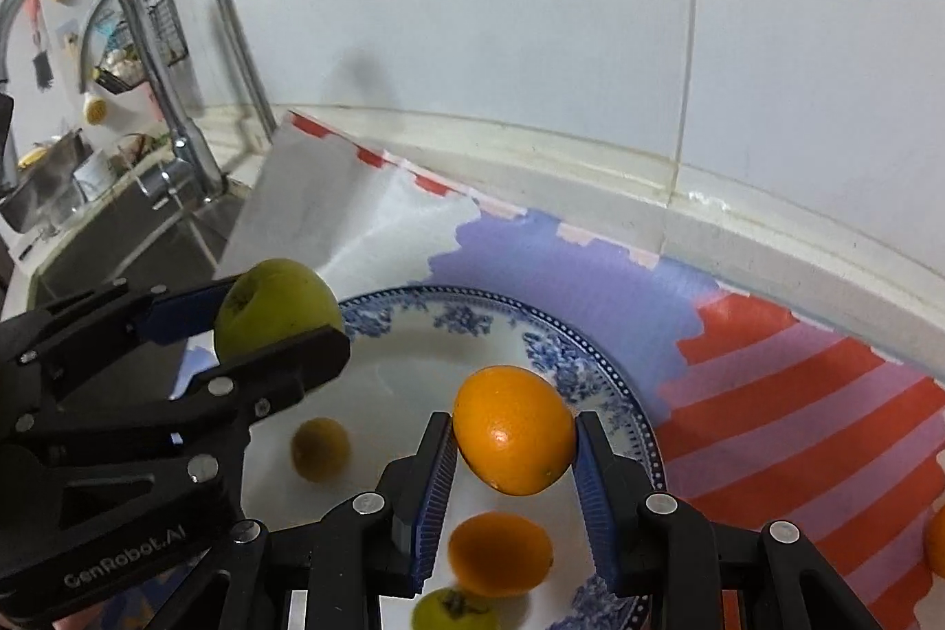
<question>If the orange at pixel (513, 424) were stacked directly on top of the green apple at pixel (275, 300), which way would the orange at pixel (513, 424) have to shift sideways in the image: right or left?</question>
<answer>left</answer>
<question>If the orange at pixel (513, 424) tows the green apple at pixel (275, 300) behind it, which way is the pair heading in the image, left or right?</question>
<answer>right</answer>
